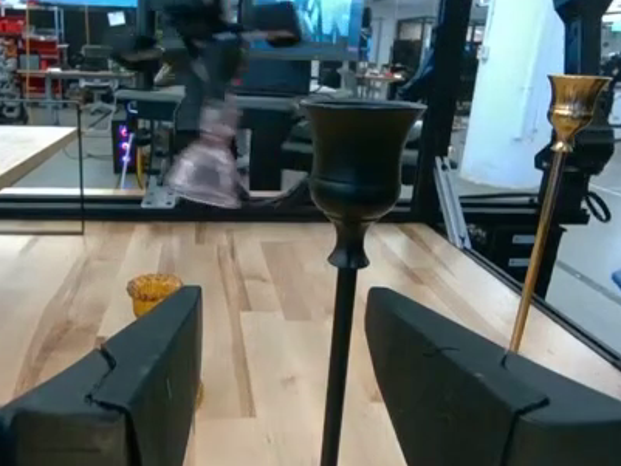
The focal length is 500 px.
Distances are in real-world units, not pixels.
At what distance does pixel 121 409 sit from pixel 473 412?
46 millimetres

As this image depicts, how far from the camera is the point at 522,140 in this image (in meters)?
3.165

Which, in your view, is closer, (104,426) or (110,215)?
(104,426)

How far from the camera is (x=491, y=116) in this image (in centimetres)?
322.8

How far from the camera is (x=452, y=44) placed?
752 mm

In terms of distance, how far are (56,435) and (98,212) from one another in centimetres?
76.2

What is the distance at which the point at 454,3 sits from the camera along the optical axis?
734 mm

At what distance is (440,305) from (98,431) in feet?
1.810

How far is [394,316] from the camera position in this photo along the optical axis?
0.094 m

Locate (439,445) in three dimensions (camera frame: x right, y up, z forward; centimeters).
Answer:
(1.9, -3.2, 8.0)

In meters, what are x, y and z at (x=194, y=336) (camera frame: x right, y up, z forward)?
(-0.021, -0.019, 0.088)

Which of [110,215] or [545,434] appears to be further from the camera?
[110,215]

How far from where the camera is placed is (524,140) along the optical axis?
316.0cm

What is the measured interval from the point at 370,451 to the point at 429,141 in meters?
0.551

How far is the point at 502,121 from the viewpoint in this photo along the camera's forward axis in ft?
10.487

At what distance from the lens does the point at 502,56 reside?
310.6 cm

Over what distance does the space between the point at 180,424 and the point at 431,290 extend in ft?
1.772

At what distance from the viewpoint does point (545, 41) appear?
9.732 feet

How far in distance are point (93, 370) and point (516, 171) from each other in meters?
3.431

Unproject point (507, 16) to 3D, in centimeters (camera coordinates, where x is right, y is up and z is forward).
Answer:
(112.4, 125.9, 303.7)
